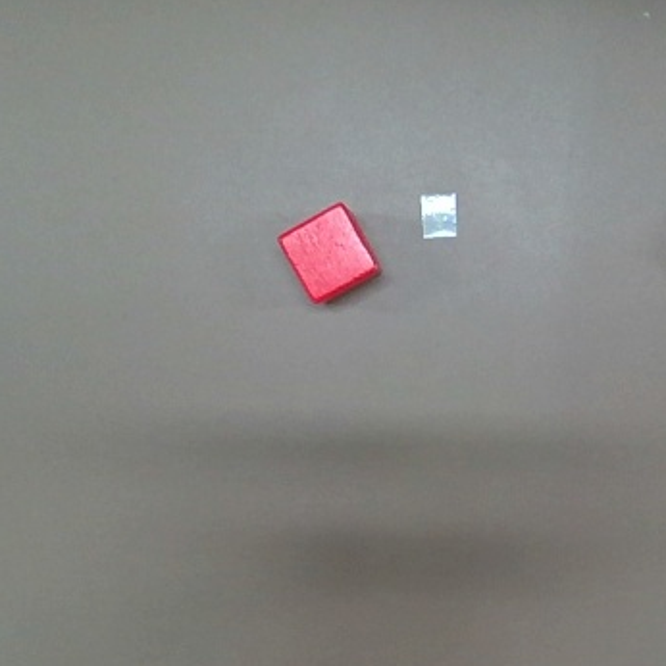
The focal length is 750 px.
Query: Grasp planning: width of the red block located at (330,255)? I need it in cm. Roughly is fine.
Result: About 5 centimetres.
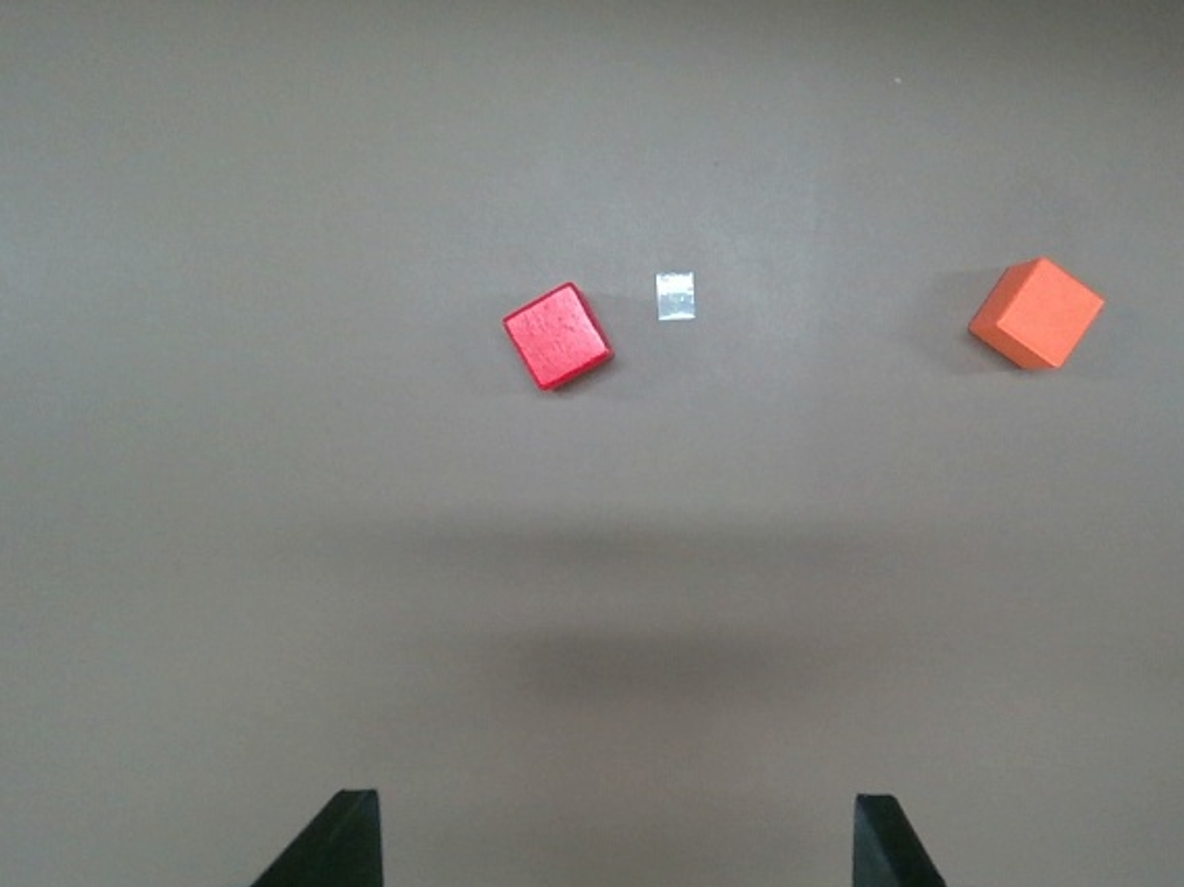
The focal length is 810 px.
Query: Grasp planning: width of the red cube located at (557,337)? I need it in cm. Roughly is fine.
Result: About 5 centimetres.
